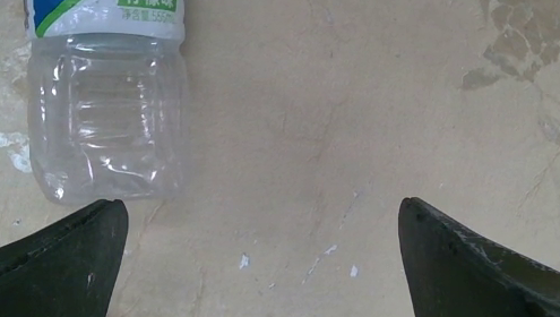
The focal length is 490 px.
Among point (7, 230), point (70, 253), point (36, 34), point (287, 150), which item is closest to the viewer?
point (70, 253)

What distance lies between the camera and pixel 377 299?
0.31m

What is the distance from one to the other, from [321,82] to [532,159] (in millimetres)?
174

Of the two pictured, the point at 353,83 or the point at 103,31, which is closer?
the point at 103,31

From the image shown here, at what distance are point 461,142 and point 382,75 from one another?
7.4cm

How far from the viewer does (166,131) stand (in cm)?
20.3

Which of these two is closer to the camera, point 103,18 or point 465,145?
point 103,18

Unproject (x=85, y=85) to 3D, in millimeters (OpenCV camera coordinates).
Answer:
(-75, -28, 187)

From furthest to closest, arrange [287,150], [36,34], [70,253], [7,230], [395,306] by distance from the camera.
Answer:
[395,306]
[287,150]
[7,230]
[36,34]
[70,253]

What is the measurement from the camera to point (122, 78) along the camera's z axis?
19.1 centimetres

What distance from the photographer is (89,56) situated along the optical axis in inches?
7.29

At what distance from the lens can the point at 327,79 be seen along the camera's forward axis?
289mm

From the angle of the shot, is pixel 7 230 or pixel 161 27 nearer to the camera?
pixel 161 27

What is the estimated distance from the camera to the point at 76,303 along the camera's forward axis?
0.371 ft

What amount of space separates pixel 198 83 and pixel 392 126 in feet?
0.41

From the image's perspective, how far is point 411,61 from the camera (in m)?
0.31

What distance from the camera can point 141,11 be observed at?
0.19 meters

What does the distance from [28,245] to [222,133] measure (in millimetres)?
172

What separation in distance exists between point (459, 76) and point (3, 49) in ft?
0.88

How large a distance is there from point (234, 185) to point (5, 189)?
11.4 centimetres

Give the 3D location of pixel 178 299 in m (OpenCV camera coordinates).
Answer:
(-0.055, 0.076, 0.271)

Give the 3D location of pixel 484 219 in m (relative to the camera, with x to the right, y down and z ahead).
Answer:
(0.142, 0.042, 0.338)

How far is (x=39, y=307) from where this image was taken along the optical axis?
3.80 inches
